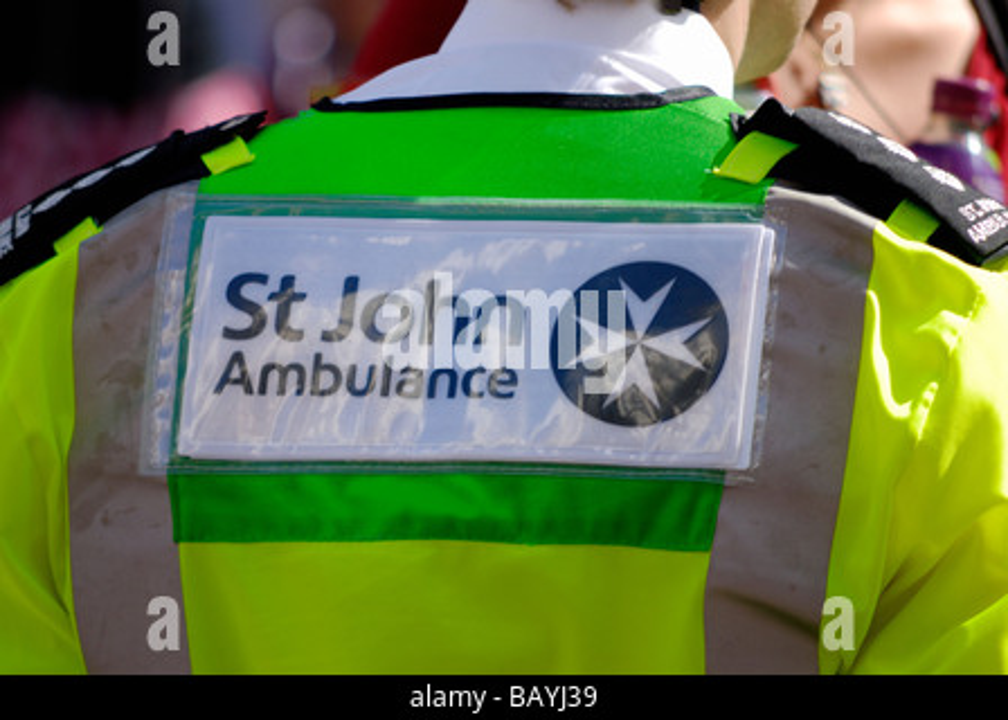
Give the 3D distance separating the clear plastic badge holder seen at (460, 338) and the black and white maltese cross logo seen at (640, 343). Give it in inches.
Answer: 3.6
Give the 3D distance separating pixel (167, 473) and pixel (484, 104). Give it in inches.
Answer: 10.1
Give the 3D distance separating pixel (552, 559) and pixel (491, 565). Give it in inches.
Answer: 1.2
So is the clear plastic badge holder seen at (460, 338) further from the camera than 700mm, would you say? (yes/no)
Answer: yes
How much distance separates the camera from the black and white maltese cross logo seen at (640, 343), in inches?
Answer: 51.8
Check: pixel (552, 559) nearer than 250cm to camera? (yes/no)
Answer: yes
